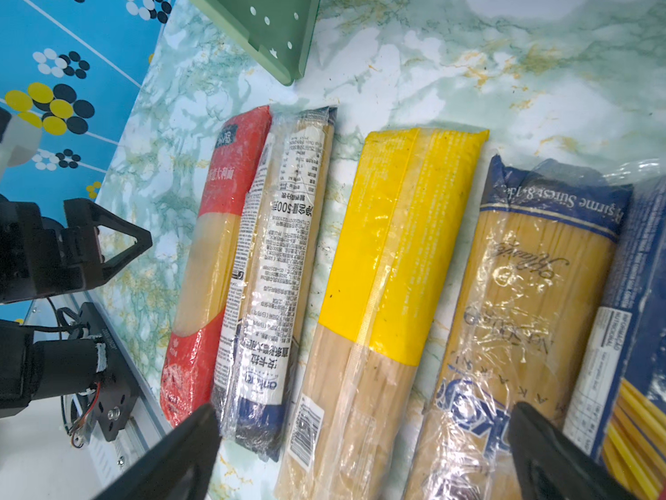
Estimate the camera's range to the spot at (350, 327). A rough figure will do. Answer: That's 8 in.
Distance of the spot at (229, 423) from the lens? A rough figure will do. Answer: Roughly 10 in from the viewpoint.
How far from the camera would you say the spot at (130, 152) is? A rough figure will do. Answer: Looks like 19 in.
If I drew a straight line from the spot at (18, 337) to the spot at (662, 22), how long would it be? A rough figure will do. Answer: approx 23 in
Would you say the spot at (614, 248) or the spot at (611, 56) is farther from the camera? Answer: The spot at (611, 56) is further.
